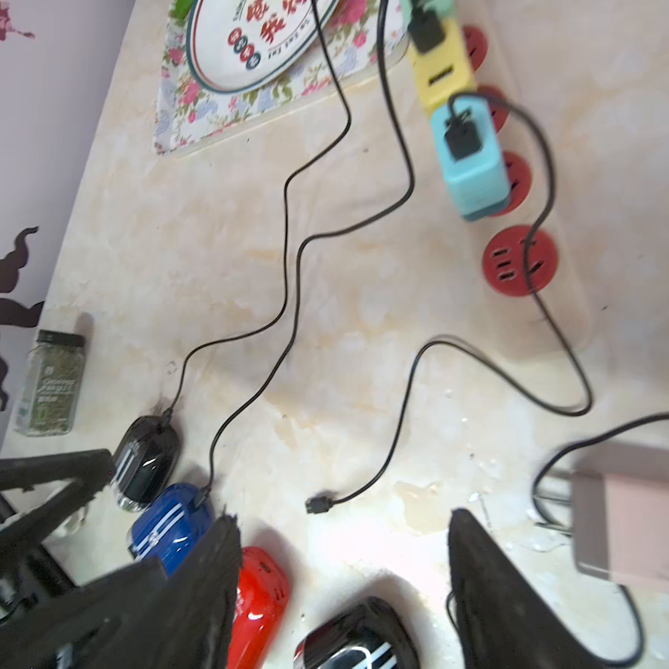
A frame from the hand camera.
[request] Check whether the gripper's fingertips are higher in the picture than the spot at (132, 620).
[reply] yes
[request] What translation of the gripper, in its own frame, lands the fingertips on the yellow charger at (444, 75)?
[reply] 0.048m right, 0.106m up, 0.153m forward
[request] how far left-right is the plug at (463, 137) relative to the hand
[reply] 0.050m right
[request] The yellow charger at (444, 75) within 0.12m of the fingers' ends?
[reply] no
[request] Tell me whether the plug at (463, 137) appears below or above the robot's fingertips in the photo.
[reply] above
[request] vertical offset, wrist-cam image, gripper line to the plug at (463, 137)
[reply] 0.082m up
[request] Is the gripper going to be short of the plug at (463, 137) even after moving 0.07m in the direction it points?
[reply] yes
